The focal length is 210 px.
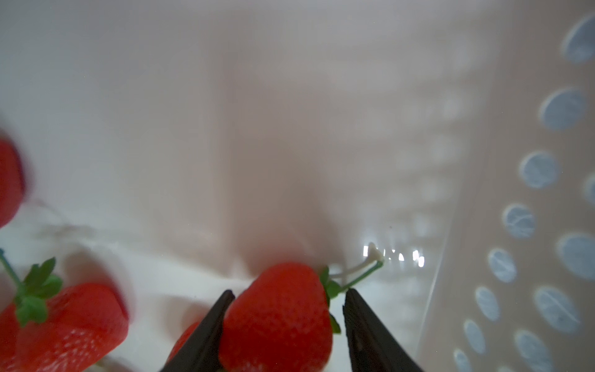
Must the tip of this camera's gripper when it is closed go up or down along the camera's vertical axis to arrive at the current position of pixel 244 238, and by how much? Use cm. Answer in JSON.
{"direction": "up", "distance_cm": 2.5}

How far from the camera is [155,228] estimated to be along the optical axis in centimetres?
10.3

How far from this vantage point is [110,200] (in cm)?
10.0

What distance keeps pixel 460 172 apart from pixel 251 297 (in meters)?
0.092

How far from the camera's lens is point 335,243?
95 mm

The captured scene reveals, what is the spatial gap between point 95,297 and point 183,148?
0.092 meters

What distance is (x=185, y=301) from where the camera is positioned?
116 millimetres

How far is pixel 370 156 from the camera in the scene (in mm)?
82

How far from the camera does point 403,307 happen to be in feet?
0.333

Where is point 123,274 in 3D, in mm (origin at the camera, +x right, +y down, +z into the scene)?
(-94, 48, 116)

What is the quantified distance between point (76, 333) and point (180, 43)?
0.132 metres

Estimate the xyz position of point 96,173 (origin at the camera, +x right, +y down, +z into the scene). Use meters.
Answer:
(-0.090, -0.004, 0.096)

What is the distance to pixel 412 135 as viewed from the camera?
78 mm

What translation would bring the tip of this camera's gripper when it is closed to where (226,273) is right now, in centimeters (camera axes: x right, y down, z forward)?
(-3.4, -0.7, 1.2)

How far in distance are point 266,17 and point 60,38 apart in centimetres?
8.1

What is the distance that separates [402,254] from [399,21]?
0.084 m

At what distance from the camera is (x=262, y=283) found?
0.274ft

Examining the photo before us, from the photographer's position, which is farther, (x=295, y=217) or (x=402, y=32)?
(x=295, y=217)

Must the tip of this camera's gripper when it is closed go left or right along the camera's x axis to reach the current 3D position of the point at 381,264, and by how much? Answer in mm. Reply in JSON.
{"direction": "right", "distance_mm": 41}

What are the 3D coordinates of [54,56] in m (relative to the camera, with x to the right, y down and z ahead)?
(-0.094, -0.047, 0.082)

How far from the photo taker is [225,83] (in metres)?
0.079

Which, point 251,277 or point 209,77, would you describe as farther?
point 251,277

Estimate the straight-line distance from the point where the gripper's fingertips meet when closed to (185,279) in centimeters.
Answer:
6.0

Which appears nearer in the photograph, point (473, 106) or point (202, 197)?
point (473, 106)
